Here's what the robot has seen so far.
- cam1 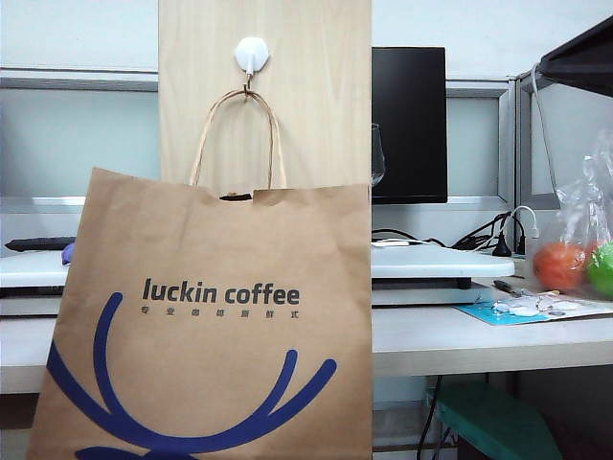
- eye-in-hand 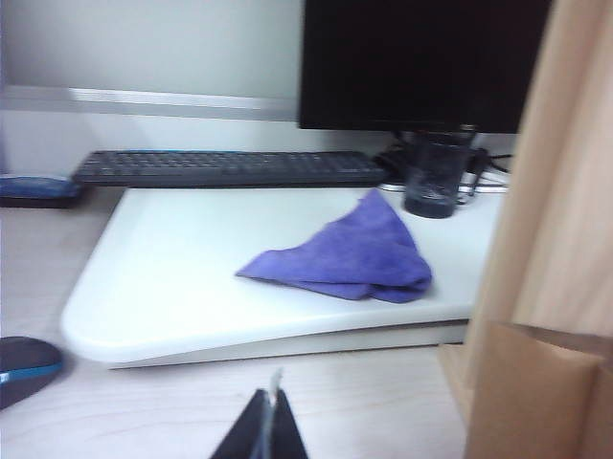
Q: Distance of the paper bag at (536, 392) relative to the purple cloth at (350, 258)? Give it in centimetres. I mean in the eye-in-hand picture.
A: 19.1 centimetres
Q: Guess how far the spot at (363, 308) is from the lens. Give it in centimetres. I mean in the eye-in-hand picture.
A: 36.7 centimetres
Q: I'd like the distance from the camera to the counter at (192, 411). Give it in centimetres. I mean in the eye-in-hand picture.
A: 32.3 centimetres
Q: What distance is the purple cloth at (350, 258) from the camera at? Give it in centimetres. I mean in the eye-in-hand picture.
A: 37.9 centimetres
